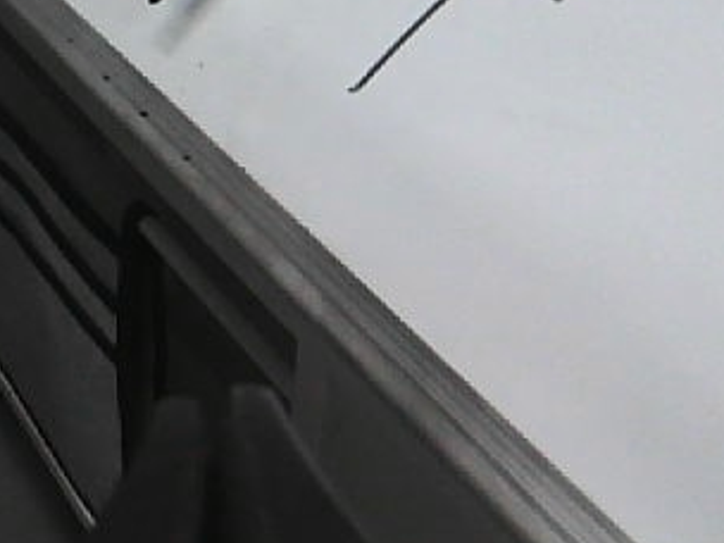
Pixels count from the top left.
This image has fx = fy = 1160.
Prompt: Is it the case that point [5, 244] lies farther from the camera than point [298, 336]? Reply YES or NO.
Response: YES

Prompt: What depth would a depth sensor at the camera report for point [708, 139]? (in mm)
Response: In this image, the depth of point [708, 139] is roughly 310mm.

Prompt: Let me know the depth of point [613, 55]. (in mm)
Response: Point [613, 55] is at a depth of 331mm.

